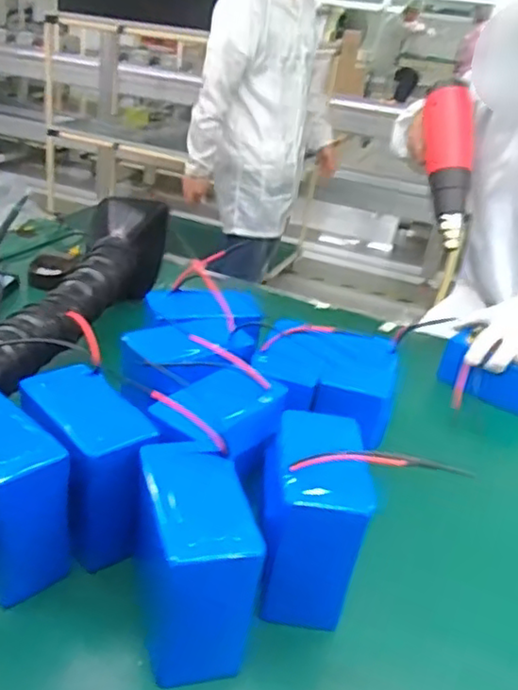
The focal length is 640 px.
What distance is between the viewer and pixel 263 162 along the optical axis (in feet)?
6.40

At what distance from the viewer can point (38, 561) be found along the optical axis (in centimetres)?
54.2

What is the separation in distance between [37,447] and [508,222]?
0.98 m

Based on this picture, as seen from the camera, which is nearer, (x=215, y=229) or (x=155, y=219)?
(x=155, y=219)

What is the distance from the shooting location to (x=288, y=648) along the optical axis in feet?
1.80

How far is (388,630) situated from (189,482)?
0.806 ft

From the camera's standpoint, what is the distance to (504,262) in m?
1.21

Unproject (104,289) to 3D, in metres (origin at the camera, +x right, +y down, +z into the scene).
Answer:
(-0.226, -0.081, 0.929)

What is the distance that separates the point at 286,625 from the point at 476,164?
3.131 ft

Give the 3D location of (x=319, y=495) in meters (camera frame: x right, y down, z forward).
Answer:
(0.049, 0.123, 0.522)

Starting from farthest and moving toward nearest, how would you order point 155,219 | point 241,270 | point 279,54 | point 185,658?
point 241,270
point 279,54
point 155,219
point 185,658

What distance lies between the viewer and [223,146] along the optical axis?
6.360 ft

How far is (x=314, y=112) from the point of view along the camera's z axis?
7.128ft

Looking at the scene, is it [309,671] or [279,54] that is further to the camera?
[279,54]

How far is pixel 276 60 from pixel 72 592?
166.8cm

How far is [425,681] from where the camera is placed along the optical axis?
0.55m

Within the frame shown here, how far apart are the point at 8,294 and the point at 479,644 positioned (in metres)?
0.86

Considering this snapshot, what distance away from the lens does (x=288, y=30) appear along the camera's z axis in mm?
1889

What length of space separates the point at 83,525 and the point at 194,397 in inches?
6.11

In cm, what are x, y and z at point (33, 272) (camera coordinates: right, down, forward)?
(-40.0, -12.9, 112.1)

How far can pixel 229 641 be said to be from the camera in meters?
0.49

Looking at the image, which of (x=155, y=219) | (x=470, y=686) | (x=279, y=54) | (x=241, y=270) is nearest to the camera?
(x=470, y=686)

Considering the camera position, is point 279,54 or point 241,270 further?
point 241,270
